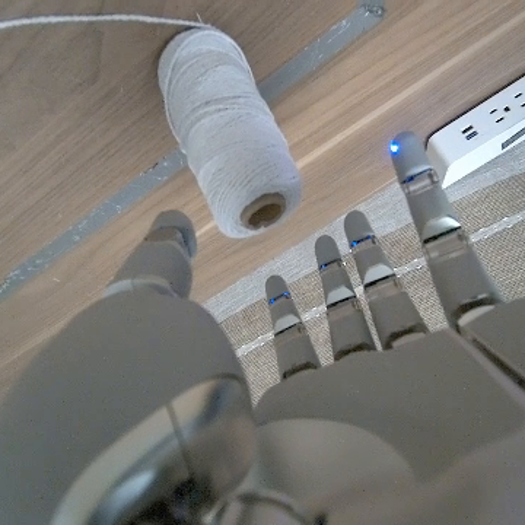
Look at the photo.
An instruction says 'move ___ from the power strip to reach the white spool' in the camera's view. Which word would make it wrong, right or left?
right
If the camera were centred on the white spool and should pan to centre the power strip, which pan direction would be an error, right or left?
left
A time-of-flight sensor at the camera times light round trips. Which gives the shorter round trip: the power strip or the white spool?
the white spool
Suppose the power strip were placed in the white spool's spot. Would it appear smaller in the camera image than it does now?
no
